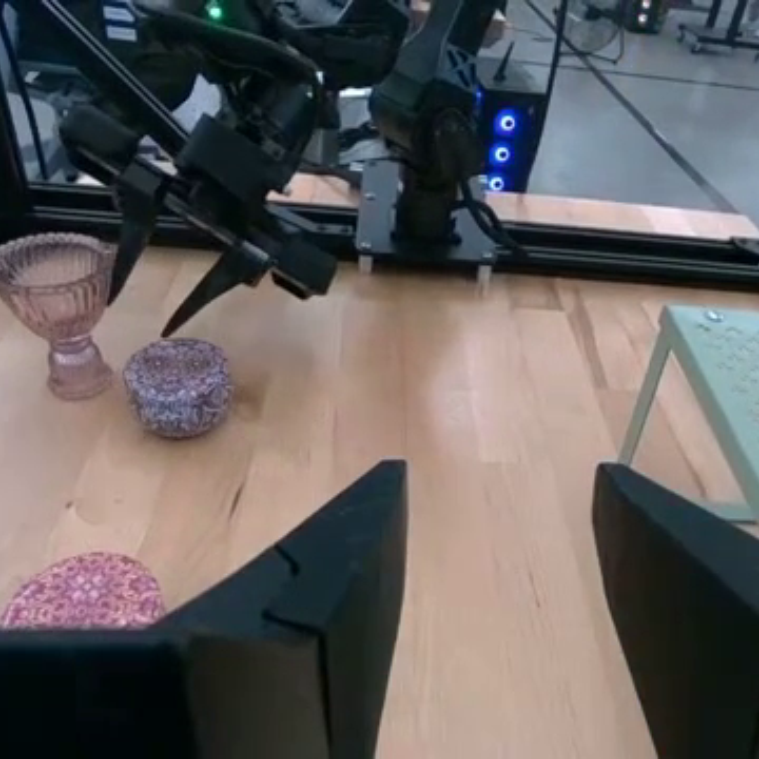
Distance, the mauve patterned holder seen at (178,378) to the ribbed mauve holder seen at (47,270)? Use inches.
4.2 in.
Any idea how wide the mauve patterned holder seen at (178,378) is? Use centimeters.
5.7 cm.
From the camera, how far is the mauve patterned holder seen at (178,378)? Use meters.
0.407 m.
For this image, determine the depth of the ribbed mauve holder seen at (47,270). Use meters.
0.414 m.
